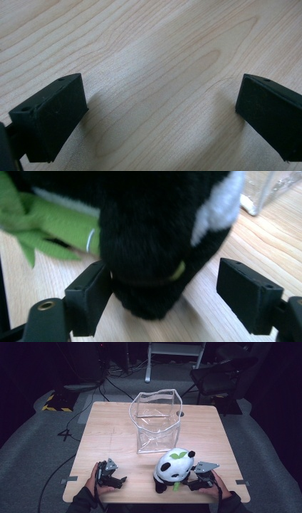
depth at point (x=200, y=224): 7.1 cm.
point-to-point distance the plush at pixel (x=153, y=264)–point (x=213, y=188): 4.3 cm.
camera depth of the plush at pixel (x=153, y=264): 5.0 cm.
point (x=246, y=286) z-depth: 7.0 cm.
point (x=212, y=224) range from camera: 7.4 cm.
point (x=272, y=299) camera distance: 6.1 cm.
range to point (x=253, y=325): 6.6 cm.
